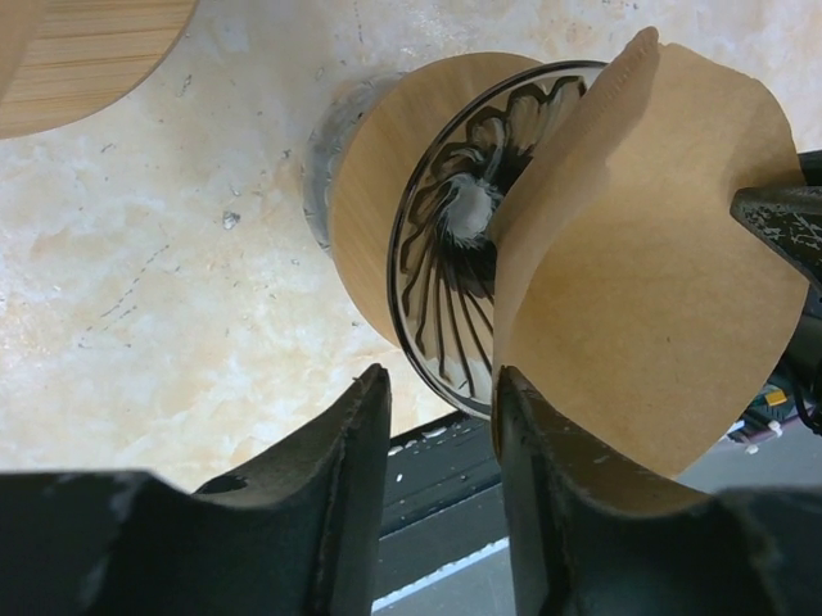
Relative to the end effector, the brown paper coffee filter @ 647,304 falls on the right.
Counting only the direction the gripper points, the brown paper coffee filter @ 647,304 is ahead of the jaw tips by 3 cm.
